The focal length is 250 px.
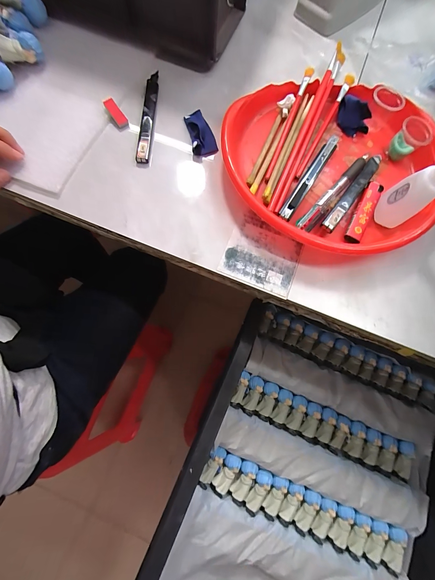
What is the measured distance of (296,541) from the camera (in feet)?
1.258

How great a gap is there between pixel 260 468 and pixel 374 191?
17.18 inches

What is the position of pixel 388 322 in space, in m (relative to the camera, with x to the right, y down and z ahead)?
(0.180, 0.035, 0.266)

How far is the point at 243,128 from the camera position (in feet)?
1.034

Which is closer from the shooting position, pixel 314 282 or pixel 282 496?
pixel 314 282

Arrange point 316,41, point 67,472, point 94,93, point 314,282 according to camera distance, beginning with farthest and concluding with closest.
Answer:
point 67,472 > point 316,41 > point 94,93 > point 314,282

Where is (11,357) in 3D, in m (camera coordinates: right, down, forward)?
(-0.267, 0.088, 0.326)

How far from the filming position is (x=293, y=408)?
44.5cm

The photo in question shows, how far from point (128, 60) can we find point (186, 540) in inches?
26.88

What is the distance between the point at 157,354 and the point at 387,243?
0.724 m

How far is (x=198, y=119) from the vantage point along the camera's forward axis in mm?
313

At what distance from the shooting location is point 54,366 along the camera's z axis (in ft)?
1.256

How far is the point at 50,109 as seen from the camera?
1.041 feet

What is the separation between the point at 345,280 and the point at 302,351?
219mm

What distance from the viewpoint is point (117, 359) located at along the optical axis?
0.438 meters

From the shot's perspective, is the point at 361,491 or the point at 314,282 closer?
the point at 314,282

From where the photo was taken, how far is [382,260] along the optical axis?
0.925 ft

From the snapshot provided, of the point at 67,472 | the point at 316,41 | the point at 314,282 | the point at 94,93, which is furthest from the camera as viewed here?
the point at 67,472

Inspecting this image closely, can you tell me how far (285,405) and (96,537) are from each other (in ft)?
2.687

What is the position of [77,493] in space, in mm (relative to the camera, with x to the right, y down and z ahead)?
(-455, 661, 819)

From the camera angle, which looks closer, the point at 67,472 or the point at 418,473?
the point at 418,473

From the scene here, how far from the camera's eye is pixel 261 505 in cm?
39.5

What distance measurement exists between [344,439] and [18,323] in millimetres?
569
